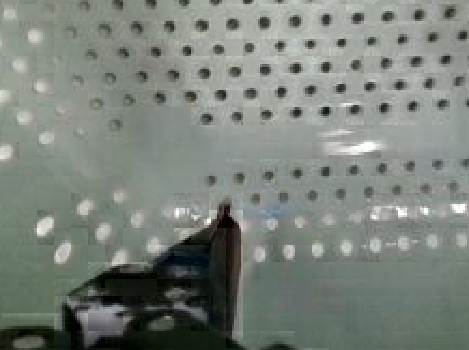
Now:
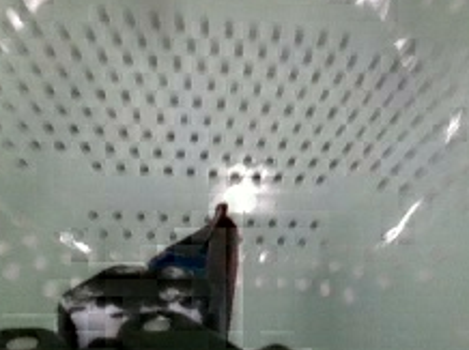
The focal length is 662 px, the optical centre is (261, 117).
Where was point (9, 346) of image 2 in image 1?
on the gripper
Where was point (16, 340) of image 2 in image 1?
on the gripper
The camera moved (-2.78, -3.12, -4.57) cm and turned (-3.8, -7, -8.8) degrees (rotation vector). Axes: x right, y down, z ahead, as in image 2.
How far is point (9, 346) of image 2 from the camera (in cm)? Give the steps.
Same point in image 1: it moves with the camera, so can't triangulate
Estimated depth ~ 9.6 cm
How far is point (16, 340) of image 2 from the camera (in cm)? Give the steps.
Same point in image 1: it moves with the camera, so can't triangulate
Estimated depth ~ 9.7 cm
